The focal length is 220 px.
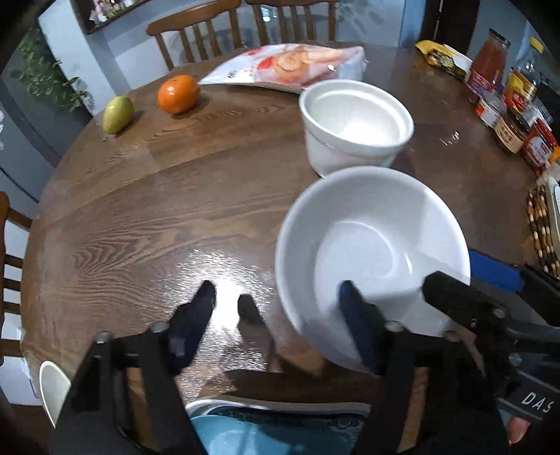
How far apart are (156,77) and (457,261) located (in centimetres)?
145.7

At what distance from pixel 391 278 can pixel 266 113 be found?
211 millimetres

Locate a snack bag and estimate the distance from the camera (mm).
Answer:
(291, 68), 192 mm

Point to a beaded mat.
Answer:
(541, 231)

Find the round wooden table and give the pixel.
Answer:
(158, 196)

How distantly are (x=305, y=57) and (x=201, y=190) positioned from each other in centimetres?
18.8

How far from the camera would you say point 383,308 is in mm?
128

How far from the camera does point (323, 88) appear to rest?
0.144 m

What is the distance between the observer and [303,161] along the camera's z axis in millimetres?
187

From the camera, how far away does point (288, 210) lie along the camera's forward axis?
16.8cm

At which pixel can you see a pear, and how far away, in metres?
[118, 114], 0.224 metres

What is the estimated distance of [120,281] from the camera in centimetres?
15.4

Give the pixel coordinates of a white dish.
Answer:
(53, 392)

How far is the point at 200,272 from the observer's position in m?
0.153

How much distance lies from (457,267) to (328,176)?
0.098 metres

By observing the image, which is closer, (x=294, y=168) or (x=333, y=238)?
(x=333, y=238)

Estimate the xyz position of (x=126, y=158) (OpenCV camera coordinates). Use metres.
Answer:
(-0.208, -0.096, 0.223)

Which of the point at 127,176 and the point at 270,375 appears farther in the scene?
the point at 127,176

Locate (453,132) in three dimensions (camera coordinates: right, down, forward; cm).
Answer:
(23.2, -13.0, 19.8)

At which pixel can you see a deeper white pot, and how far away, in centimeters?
(354,126), 16.2 centimeters

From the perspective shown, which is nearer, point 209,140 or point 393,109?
point 393,109

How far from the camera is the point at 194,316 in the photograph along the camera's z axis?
85 millimetres

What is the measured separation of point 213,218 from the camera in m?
0.171
